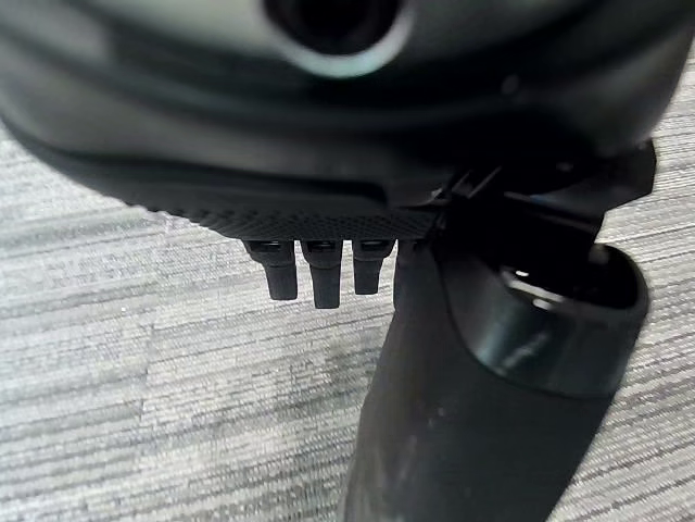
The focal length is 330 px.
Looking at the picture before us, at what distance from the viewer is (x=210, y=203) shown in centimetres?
6.3

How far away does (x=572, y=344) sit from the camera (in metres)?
0.048

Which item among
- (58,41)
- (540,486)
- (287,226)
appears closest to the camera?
(58,41)

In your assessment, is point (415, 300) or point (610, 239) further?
point (610, 239)

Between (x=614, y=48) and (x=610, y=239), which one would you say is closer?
(x=614, y=48)

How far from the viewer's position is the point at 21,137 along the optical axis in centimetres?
4.8

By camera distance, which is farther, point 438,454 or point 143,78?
point 438,454

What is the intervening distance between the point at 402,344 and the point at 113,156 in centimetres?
6.1

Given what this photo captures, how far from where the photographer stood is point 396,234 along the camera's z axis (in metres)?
0.086

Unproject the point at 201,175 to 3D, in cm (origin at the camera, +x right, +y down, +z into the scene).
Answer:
(-2.7, -1.6, 5.4)

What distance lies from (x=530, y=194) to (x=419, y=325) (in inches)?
1.27

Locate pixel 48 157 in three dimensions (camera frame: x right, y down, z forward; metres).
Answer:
(-0.049, -0.018, 0.051)

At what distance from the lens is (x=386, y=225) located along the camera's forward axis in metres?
0.078

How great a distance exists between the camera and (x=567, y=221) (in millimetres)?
63

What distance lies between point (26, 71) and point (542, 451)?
0.293 feet

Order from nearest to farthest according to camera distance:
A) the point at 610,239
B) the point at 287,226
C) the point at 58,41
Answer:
the point at 58,41 < the point at 287,226 < the point at 610,239

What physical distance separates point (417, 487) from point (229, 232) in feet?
0.237

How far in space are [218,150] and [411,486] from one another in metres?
0.071

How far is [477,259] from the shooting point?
0.057 meters

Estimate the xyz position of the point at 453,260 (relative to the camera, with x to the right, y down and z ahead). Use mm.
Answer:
(16, -3, 61)

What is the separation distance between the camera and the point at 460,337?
0.055 meters

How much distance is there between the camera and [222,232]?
8.5 centimetres

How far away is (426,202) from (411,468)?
0.052m
